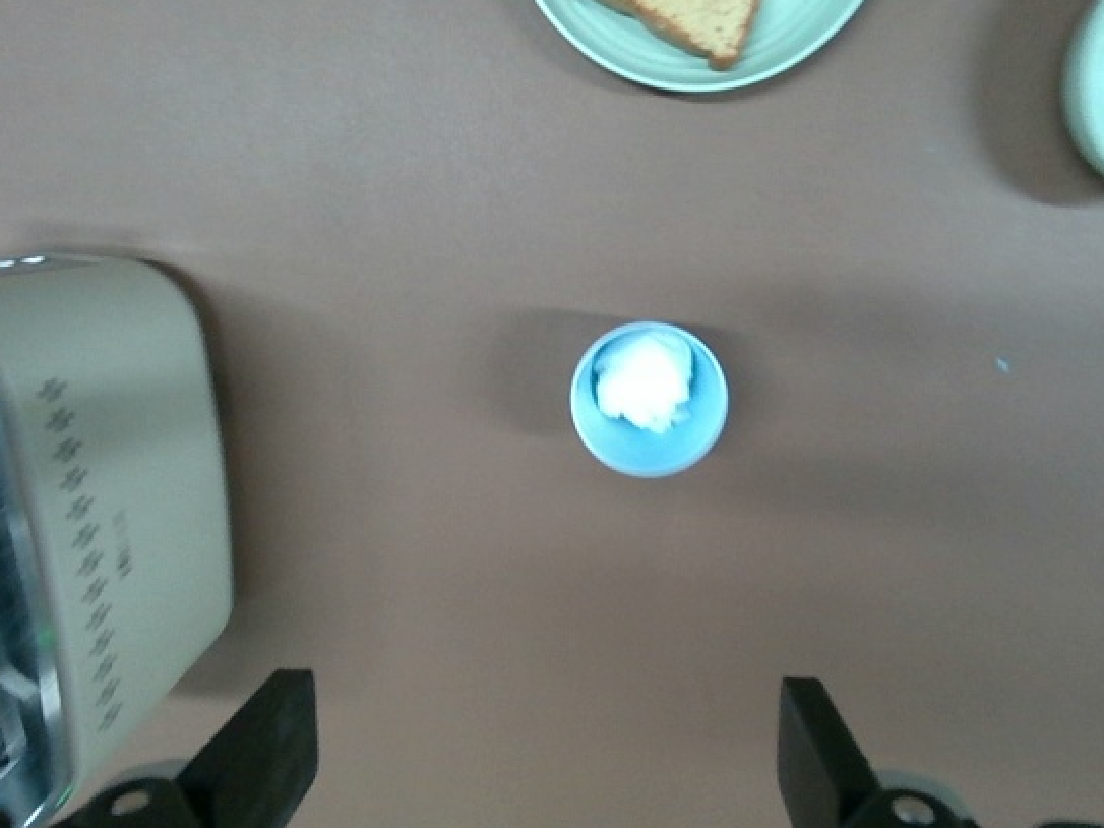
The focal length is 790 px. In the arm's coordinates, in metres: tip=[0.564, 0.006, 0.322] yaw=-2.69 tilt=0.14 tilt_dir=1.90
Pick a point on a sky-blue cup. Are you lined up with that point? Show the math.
Sky-blue cup: pixel (639, 452)
Going straight down, the gripper lands at: (587, 423)
Gap right in the picture: about 0.027 m
Gap up in the picture: about -0.017 m
Picture right, in the arm's axes = (cos(yaw), sin(yaw)) = (cos(-2.69), sin(-2.69)) = (-0.900, -0.436)
Picture up, in the arm's axes = (-sin(yaw), cos(yaw)) = (0.436, -0.900)
Move = gap right * picture right + gap up * picture up = 0.027 * (-0.900, -0.436) + (-0.017) * (0.436, -0.900) = (-0.032, 0.004) m
Goal = tip + move = (0.564, 0.006) + (-0.032, 0.004) = (0.532, 0.010) m
Length of the move = sqrt((-0.032)^2 + 0.004^2) = 0.032 m
Lined up (within 0.02 m)? 0.032 >= 0.02, so no
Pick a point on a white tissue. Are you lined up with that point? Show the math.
White tissue: pixel (643, 371)
Going straight down, the gripper lands at: (587, 423)
Gap right in the picture: about 0.031 m
Gap up in the picture: about 0.026 m
Picture right, in the arm's axes = (cos(yaw), sin(yaw)) = (cos(-2.69), sin(-2.69)) = (-0.900, -0.436)
Picture up, in the arm's axes = (-sin(yaw), cos(yaw)) = (0.436, -0.900)
Move = gap right * picture right + gap up * picture up = 0.031 * (-0.900, -0.436) + 0.026 * (0.436, -0.900) = (-0.017, -0.037) m
Goal = tip + move = (0.564, 0.006) + (-0.017, -0.037) = (0.547, -0.031) m
Length of the move = sqrt((-0.017)^2 + (-0.037)^2) = 0.041 m
Lined up (within 0.02 m)? 0.041 >= 0.02, so no
